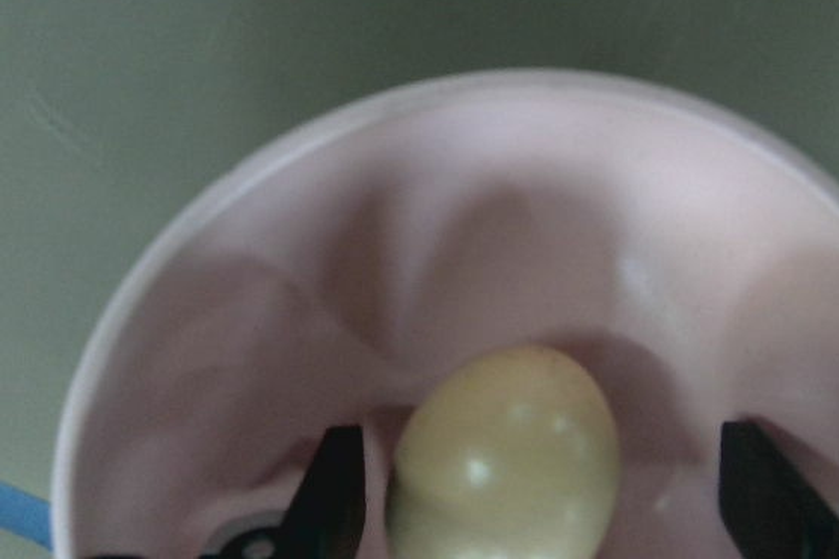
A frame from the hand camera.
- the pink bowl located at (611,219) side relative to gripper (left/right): right
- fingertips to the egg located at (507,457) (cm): 5
